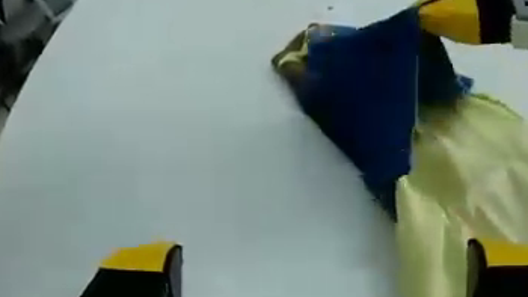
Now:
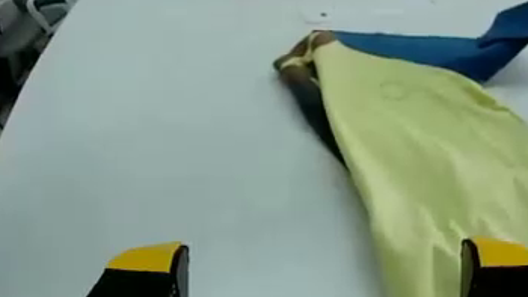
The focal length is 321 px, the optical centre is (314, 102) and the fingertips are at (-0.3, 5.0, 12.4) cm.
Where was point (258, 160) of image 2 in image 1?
[257, 152]
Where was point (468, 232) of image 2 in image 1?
[468, 224]
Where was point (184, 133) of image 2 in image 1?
[186, 124]
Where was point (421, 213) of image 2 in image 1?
[420, 203]
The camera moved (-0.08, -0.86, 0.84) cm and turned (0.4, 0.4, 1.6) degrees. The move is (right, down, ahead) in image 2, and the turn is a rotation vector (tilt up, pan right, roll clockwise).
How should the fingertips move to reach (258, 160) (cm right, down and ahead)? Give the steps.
In image 1: (257, 152)
Lens distortion: too large to triangulate
Estimated depth ≈ 25.9 cm
Right of the camera = (x − centre x) × depth ÷ focal length = (258 − 314) × 25.9 ÷ 321 = -4.5 cm
Down from the camera = (y − centre y) × depth ÷ focal length = (160 − 102) × 25.9 ÷ 321 = 4.7 cm
Offset = (right, down, depth) − fingertips = (-4.5, 4.7, 25.9) − (-0.3, 5.0, 12.4) = (-4.2, -0.3, 13.5) cm
Is that point where the fingertips would close? no
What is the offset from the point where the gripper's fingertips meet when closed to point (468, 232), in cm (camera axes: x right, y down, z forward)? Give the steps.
In image 1: (468, 224)
Lens distortion: too large to triangulate
Estimated depth ≈ 20.4 cm
Right of the camera ≈ 11.4 cm
Down from the camera ≈ 9.7 cm
Offset = (right, down, depth) − fingertips = (11.4, 9.7, 20.4) − (-0.3, 5.0, 12.4) = (11.7, 4.7, 8.0) cm
Is that point where the fingertips would close? no
